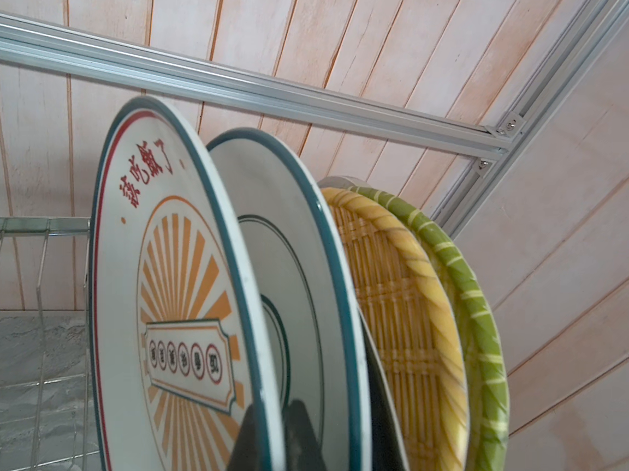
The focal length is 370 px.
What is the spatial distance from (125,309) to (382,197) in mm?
144

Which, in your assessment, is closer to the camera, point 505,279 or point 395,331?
point 395,331

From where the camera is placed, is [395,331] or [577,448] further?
[577,448]

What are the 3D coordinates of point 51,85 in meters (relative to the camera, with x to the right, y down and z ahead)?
(-0.281, -0.150, 0.357)

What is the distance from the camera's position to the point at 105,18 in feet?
1.113

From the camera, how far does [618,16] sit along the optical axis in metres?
0.450

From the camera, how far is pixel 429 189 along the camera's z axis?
0.595 m

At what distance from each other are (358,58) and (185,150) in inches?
15.19

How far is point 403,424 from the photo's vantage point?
0.481 ft

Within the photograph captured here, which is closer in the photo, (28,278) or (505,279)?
(28,278)

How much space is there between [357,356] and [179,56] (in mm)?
390

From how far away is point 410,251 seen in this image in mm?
155

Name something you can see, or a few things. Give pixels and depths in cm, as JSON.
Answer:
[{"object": "woven yellow plate", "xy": [404, 324], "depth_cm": 15.4}, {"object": "white sunburst plate", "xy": [171, 324], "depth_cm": 15.8}]

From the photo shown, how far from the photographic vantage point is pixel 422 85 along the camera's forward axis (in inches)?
18.87

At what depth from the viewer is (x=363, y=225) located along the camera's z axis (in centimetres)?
17.8

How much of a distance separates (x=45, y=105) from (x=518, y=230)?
0.645m

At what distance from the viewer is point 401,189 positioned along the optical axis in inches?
22.57

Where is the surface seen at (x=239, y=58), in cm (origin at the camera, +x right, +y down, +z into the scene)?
(-8.6, -18.8, 39.9)
